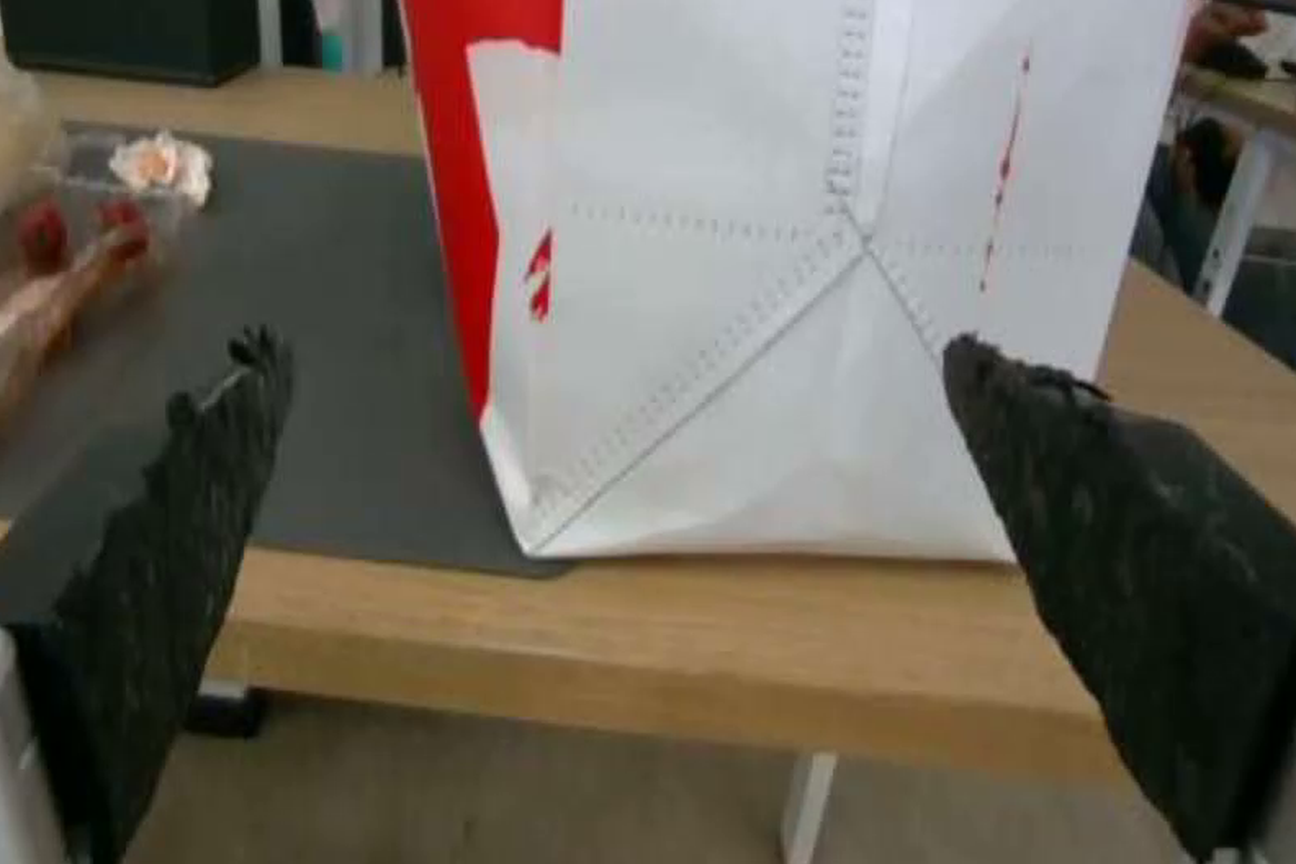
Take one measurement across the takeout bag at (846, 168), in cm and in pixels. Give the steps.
Physical span: about 24.1 cm
Edge pixels: (429, 168), (1147, 168)
Span in the image = 1147 - 429 = 718 px
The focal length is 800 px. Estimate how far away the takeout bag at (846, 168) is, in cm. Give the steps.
Distance = focal length * physical span / span in the image = 800 * 24.1 / 718 = 26.9 cm
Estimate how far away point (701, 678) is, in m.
0.256
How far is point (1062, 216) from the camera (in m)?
0.256
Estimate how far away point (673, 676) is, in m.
0.255
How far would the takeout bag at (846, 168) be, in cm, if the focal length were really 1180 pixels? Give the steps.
Distance = focal length * physical span / span in the image = 1180 * 24.1 / 718 = 39.6 cm
